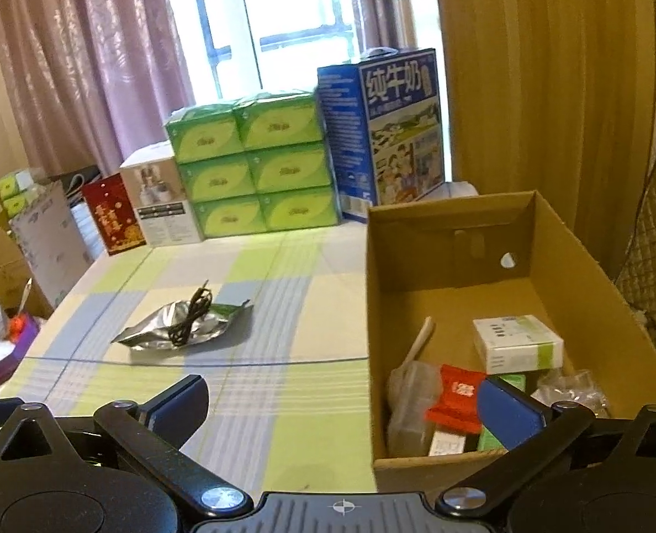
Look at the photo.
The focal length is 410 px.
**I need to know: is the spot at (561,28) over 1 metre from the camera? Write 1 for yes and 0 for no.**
0

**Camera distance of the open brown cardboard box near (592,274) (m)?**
about 0.328 metres

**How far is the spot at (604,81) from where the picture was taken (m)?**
about 0.655 metres

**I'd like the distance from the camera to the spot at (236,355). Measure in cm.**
about 50.8 centimetres

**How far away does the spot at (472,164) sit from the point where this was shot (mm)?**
about 789 millimetres

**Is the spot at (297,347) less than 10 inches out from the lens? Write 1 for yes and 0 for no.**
0

